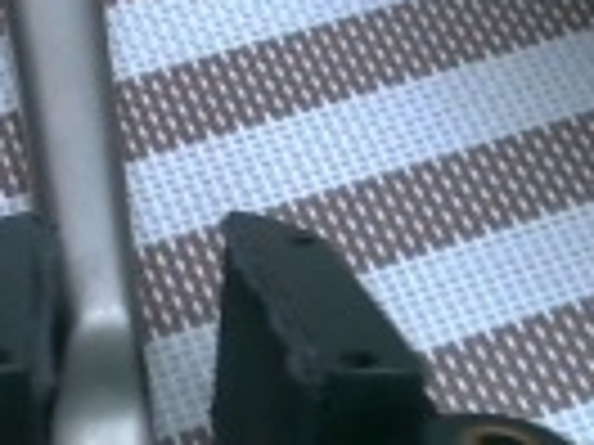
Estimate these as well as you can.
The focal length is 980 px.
From where the picture was taken, the striped placemat near (x=470, y=114) is about 13.4 centimeters away.
The point at (x=92, y=298) sits 10.0 centimeters from the camera.
From the lens, the point at (x=573, y=312) is about 12.6 centimeters away.
The point at (x=555, y=357) has a depth from the camera of 12.3 centimeters.
